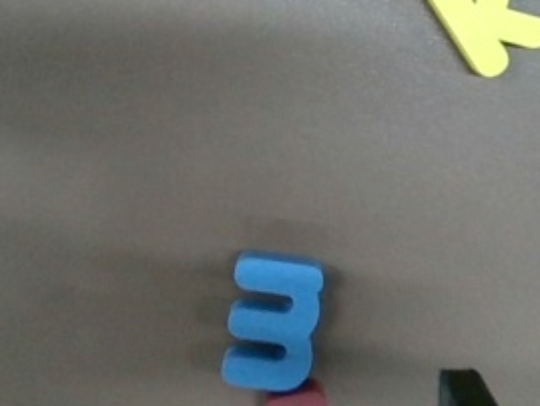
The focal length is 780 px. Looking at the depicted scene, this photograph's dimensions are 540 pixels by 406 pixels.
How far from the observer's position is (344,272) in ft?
0.713

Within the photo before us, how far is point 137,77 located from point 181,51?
0.014 meters

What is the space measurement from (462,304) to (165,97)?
0.099m

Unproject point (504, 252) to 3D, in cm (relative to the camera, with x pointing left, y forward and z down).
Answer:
(-6.4, 21.5, 1.3)

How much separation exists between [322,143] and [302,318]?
1.85 inches

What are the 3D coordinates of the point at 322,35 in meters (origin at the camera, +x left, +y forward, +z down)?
(-0.014, 0.202, -0.044)

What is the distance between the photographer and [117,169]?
0.694 ft

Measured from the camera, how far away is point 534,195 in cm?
21.1

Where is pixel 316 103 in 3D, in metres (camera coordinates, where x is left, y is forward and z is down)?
(-0.012, 0.207, -0.027)

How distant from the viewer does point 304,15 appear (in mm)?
201

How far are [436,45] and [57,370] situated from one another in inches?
5.43

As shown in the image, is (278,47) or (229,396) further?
(229,396)

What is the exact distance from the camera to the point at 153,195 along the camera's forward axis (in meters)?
0.213

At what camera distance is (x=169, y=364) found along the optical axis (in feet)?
0.735

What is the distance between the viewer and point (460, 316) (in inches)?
8.64

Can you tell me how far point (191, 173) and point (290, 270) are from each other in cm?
3.7

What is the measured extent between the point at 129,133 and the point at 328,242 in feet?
0.202

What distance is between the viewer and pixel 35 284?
0.219 metres

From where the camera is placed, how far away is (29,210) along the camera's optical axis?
0.703 ft
